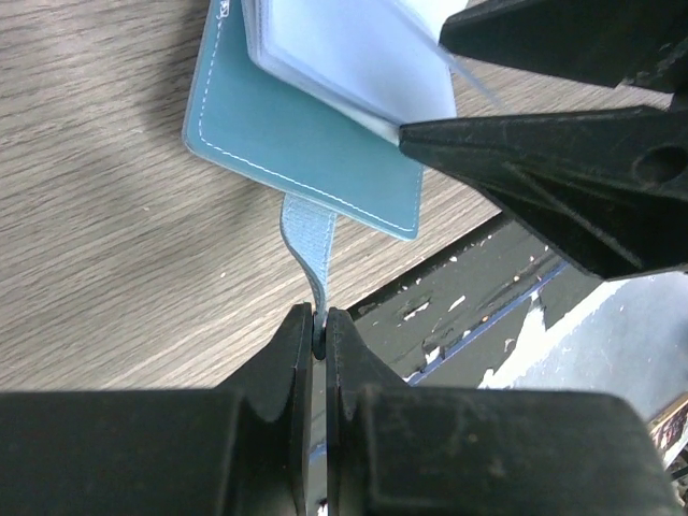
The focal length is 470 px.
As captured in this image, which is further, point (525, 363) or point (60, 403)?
point (525, 363)

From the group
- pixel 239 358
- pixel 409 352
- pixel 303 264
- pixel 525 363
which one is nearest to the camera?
pixel 303 264

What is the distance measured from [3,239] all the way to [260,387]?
0.103 metres

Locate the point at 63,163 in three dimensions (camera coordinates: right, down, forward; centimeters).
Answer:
(-8.4, -2.8, 13.6)

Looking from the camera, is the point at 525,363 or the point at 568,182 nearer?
the point at 568,182

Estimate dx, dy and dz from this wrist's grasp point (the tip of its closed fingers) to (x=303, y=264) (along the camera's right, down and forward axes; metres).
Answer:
(-0.004, -0.017, 0.001)

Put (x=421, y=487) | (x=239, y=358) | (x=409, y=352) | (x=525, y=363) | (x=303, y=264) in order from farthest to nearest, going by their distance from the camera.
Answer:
(x=525, y=363) > (x=409, y=352) > (x=239, y=358) > (x=303, y=264) > (x=421, y=487)

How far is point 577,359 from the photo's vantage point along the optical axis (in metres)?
0.401

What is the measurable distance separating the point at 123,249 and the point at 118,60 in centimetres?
6.0

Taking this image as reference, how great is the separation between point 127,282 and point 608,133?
5.84 inches

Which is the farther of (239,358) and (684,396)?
(684,396)

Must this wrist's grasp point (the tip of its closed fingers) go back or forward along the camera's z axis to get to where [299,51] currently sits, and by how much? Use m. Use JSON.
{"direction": "back", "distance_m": 0.022}

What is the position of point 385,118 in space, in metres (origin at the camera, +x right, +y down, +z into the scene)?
(0.013, -0.045, 0.150)

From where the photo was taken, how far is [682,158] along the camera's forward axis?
3.71 inches

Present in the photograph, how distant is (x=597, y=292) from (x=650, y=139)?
32.3cm

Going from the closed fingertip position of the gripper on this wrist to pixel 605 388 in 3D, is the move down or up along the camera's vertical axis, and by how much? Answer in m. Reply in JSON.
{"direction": "down", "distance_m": 0.109}

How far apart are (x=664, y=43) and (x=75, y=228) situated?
0.602 feet

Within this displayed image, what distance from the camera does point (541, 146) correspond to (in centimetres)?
11.7

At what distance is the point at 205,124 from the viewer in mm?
127

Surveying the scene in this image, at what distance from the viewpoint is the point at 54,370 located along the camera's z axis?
0.496 feet

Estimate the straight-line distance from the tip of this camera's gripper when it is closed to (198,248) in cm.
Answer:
5.4

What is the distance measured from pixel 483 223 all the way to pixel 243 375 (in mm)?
209

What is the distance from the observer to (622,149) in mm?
102

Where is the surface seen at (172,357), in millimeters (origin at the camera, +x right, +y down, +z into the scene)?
(-66, 38, 176)

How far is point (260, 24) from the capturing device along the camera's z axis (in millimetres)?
120

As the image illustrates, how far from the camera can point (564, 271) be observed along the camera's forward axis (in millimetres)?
340

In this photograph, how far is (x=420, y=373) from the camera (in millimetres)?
272
